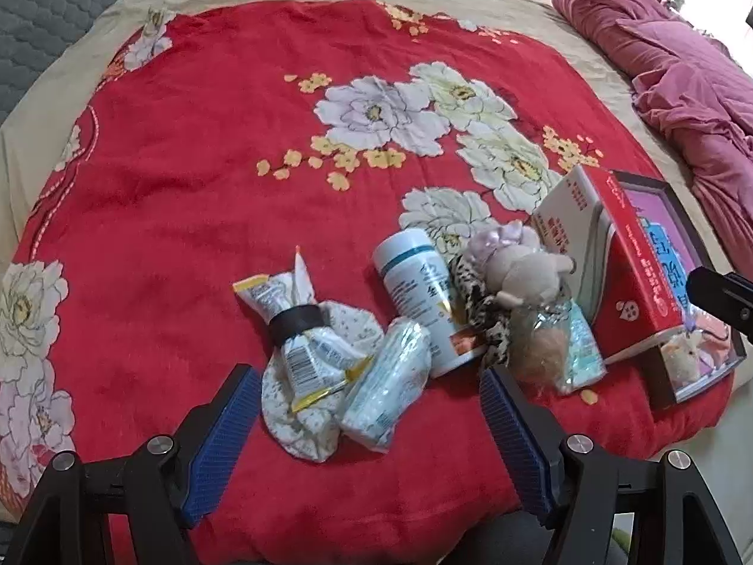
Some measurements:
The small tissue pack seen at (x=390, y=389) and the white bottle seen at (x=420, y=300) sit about 3.1 in from each other.
